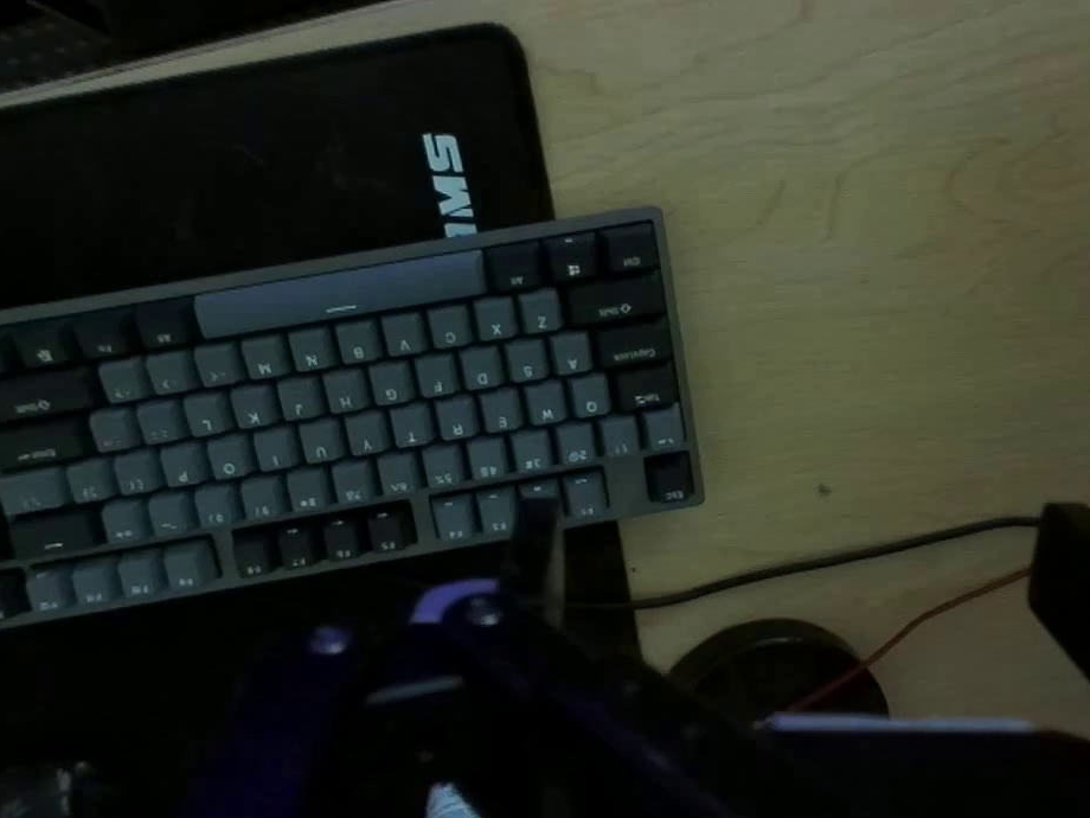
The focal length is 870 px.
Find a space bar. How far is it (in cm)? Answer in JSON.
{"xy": [444, 276], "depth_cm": 36.0}
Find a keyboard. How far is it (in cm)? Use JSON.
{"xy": [202, 436], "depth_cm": 36.4}
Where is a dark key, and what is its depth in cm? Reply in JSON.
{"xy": [55, 392], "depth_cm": 35.6}
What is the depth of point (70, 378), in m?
0.355
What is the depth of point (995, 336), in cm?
41.8
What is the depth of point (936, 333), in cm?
41.5
